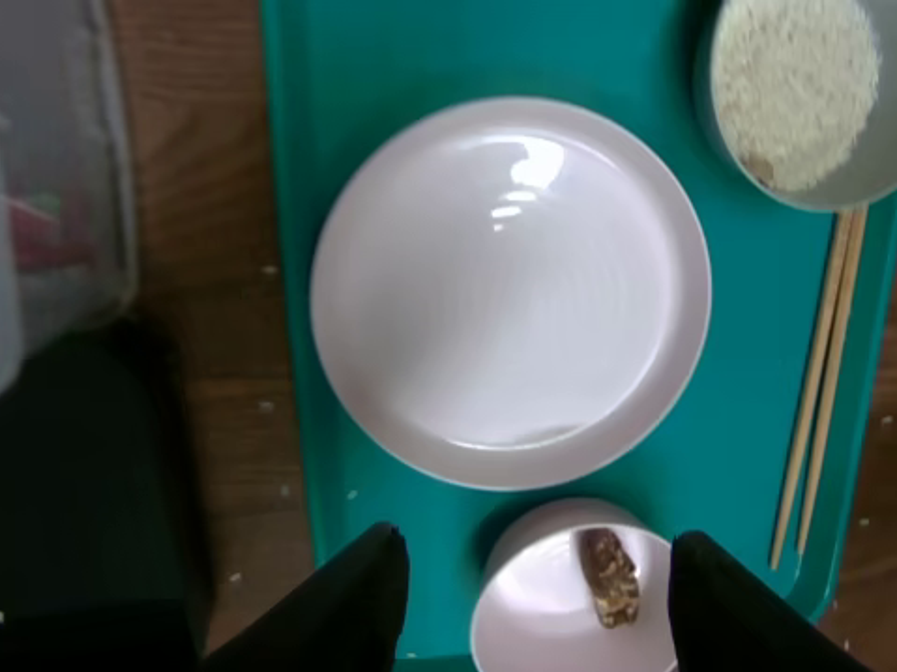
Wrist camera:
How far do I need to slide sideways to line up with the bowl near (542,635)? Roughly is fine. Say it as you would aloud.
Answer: right: one millimetre
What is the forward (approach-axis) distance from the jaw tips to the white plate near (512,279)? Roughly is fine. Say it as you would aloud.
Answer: two hundred six millimetres
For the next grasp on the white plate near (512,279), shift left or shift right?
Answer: left
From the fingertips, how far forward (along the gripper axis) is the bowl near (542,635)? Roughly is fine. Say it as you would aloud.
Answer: one hundred sixty-four millimetres
